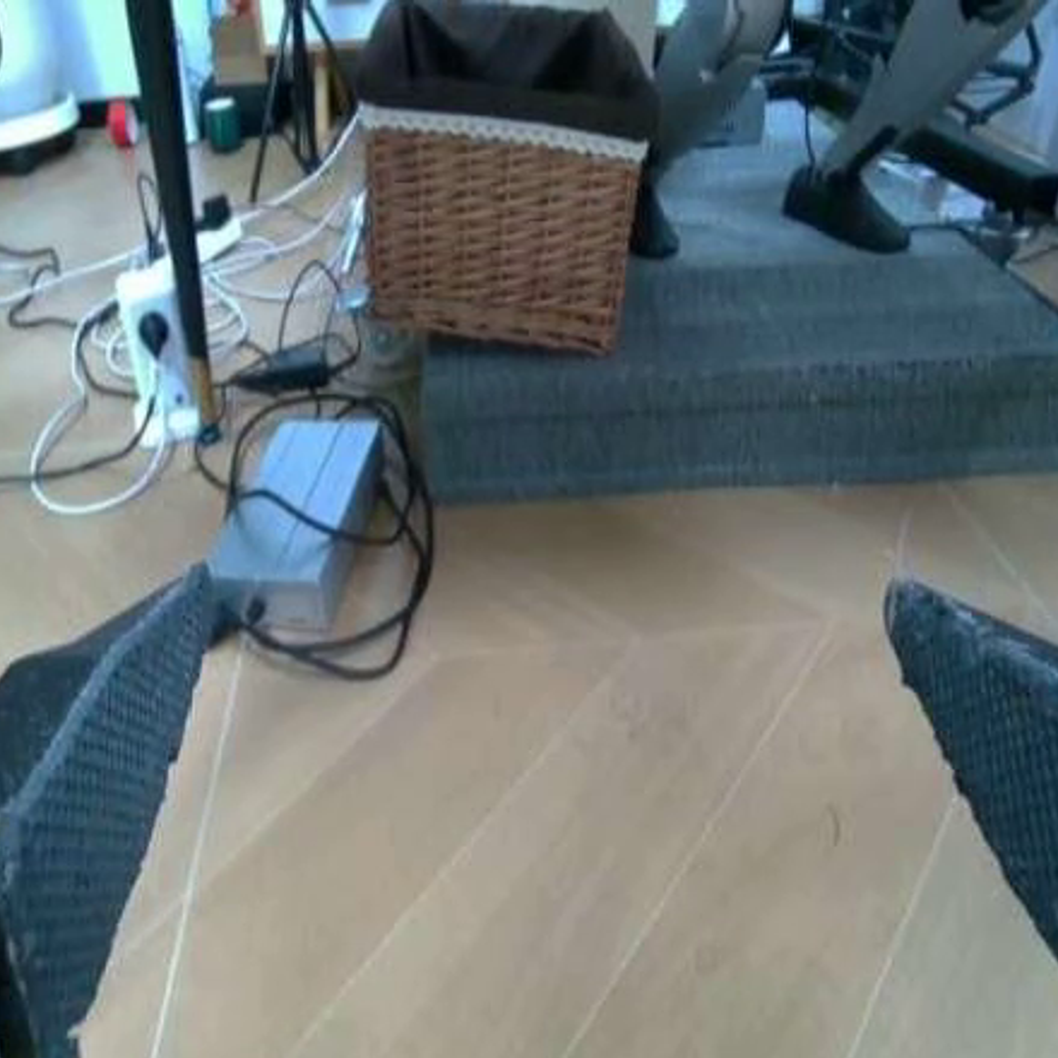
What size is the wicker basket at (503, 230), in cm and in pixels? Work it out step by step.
Physical size ≈ 28.1 cm
Endpoints: (370, 214), (626, 246)
Size in the image = sqrt((626 - 370)^2 + (246 - 214)^2) = 258 px
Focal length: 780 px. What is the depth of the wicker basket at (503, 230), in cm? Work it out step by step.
Depth = focal length * physical size / size in the image = 780 * 28.1 / 258 = 85.0 cm
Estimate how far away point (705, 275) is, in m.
1.050
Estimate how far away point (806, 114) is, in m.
1.520
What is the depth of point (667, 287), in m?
1.031
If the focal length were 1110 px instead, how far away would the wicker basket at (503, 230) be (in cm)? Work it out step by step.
Depth = focal length * physical size / size in the image = 1110 * 28.1 / 258 = 120.9 cm
